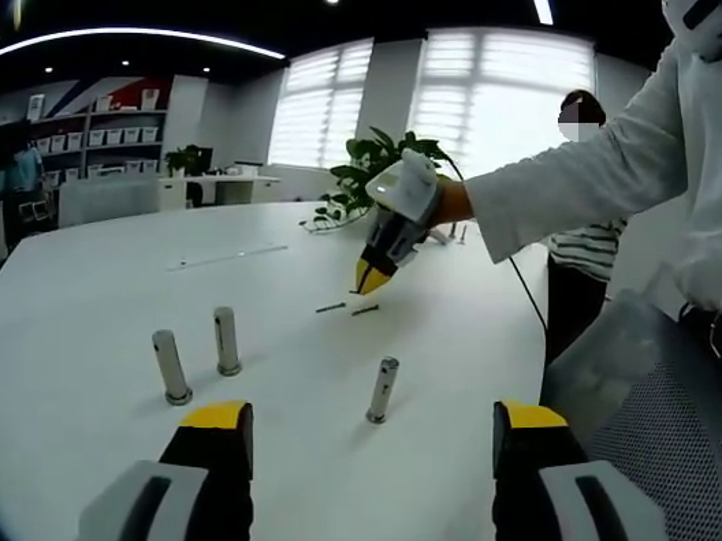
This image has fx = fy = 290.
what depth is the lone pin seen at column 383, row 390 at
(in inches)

8.4

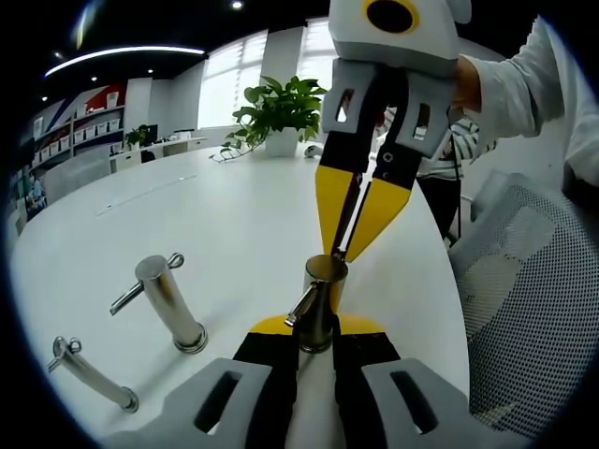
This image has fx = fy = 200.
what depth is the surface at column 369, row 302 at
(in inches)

6.1

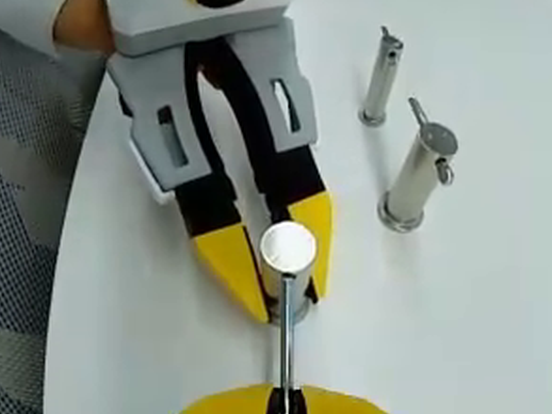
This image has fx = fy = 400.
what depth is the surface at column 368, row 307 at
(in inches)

7.5

